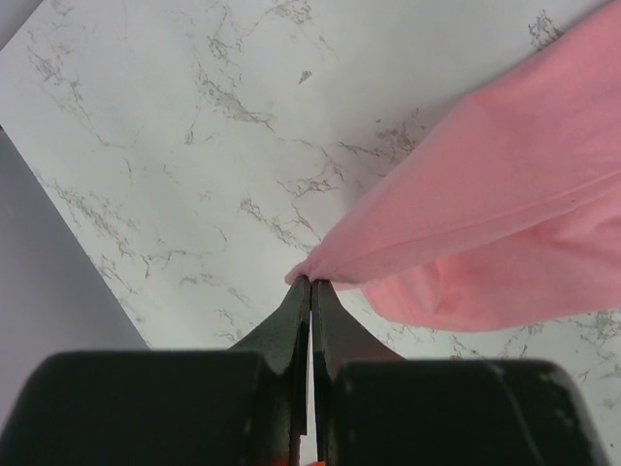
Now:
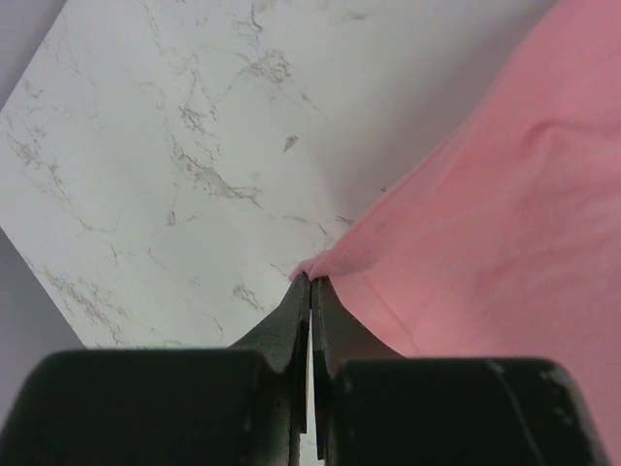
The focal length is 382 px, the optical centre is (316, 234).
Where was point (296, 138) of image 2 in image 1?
[310, 73]
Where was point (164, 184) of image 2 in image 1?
[186, 106]
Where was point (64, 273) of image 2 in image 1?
[75, 186]
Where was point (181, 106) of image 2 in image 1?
[210, 36]
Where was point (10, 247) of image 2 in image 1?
[12, 162]
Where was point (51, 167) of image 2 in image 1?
[73, 83]
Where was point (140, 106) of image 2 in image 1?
[170, 33]
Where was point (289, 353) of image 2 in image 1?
on the gripper
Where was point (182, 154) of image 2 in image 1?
[206, 80]
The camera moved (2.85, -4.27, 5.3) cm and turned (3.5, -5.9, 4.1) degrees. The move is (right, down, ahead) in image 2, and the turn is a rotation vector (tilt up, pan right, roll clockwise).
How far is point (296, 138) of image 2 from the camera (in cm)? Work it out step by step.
Match in image 1: (310, 73)
Lens distortion: small
Corrected for the turn = (310, 73) rotated by (-3.5, 5.9, -4.1) degrees = (339, 99)
Parallax in x = 339 − 296 = 43 px
Pixels from centre = 339 − 316 = 23 px
Depth = (focal length × move right − pixels from centre × move ahead) / parallax = (382 × 2.85 − 23 × 5.3) / 43 = (1088.7 − 121.9) / 43 = 966.8 / 43 = 22.5 cm
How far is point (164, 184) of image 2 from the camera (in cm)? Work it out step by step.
Match in image 1: (186, 106)
Lens distortion: small
Corrected for the turn = (186, 106) rotated by (-3.5, 5.9, -4.1) degrees = (223, 143)
Parallax in x = 223 − 164 = 59 px
Pixels from centre = 223 − 316 = -93 px
Depth = (focal length × move right − pixels from centre × move ahead) / parallax = (382 × 2.85 − (-93) × 5.3) / 59 = (1088.7 − (-492.9)) / 59 = 1581.6 / 59 = 26.8 cm
